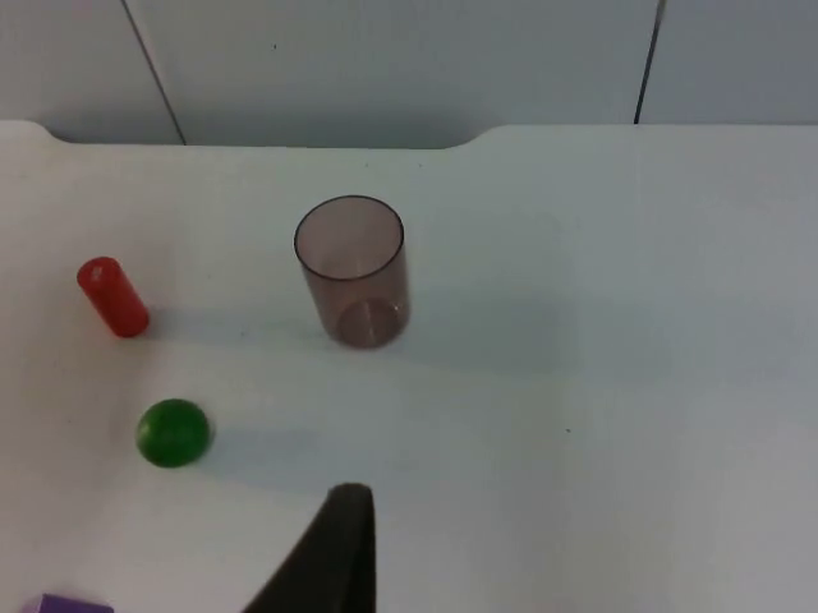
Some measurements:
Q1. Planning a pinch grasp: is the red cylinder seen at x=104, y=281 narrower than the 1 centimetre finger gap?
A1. no

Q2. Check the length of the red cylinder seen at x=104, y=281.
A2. 6.6 centimetres

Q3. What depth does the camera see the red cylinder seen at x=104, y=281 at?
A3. 53.3 centimetres

